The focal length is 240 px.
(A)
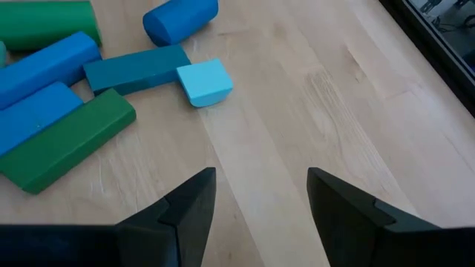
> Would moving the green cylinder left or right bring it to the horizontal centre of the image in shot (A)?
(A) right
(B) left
(A) right
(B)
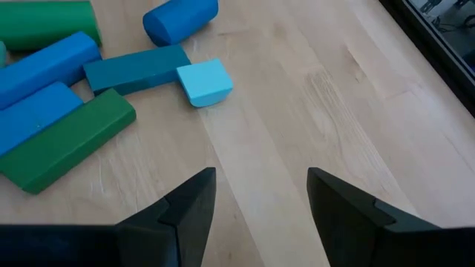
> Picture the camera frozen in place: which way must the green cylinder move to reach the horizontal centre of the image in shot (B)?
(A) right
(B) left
(A) right
